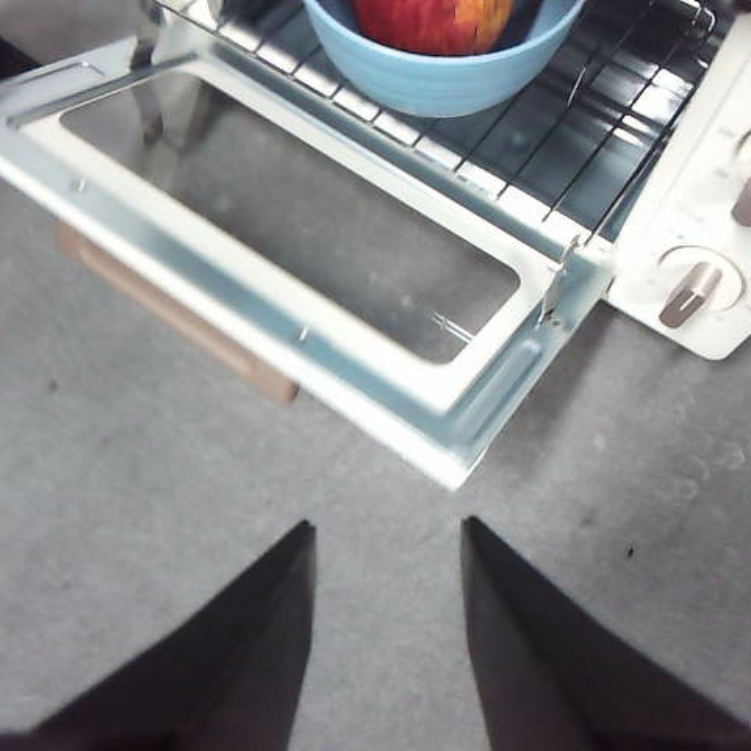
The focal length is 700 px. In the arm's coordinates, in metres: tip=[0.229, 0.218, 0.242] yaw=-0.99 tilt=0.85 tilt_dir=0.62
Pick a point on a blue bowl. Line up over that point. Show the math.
Blue bowl: at (435, 79)
Where the gripper would land: (404, 666)
Offset right in the picture ≈ 0.013 m
Offset up in the picture ≈ 0.190 m
Picture right, in the arm's axes = (cos(yaw), sin(yaw)) = (cos(-0.99), sin(-0.99)) = (0.549, -0.836)
Picture up, in the arm's axes = (-sin(yaw), cos(yaw)) = (0.836, 0.549)
Move = offset right · picture right + offset up · picture up = 0.013 · (0.549, -0.836) + 0.190 · (0.836, 0.549) = (0.166, 0.093) m
Goal = tip + move = (0.229, 0.218) + (0.166, 0.093) = (0.395, 0.311) m
Distance to move = √(0.166² + 0.093²) = 0.190 m
Lined up already (within 0.02 m)? 0.190 ≥ 0.02, so no
